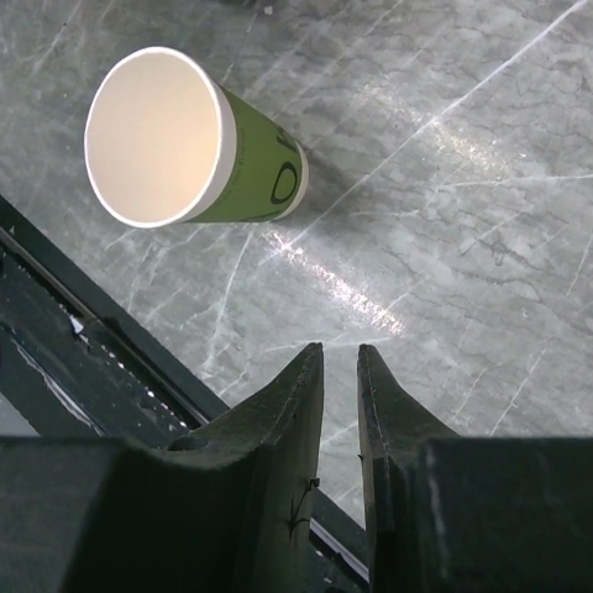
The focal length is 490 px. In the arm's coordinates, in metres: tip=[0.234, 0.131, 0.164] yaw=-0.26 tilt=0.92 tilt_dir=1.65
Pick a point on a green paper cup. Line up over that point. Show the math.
Green paper cup: at (179, 151)
Going straight down, the gripper lands at: (456, 318)
Offset right in the picture ≈ -0.144 m
Offset up in the picture ≈ 0.098 m
Picture right, in the arm's axes = (cos(yaw), sin(yaw)) = (cos(-0.26), sin(-0.26)) = (0.966, -0.257)
Picture up, in the arm's axes = (-sin(yaw), cos(yaw)) = (0.257, 0.966)
Move = offset right × picture right + offset up × picture up = -0.144 × (0.966, -0.257) + 0.098 × (0.257, 0.966) = (-0.114, 0.132) m
New position = tip + move = (0.234, 0.131) + (-0.114, 0.132) = (0.120, 0.263) m
Length of the move = √((-0.114)² + 0.132²) = 0.174 m
Already lined up (within 0.02 m)? 0.174 ≥ 0.02, so no
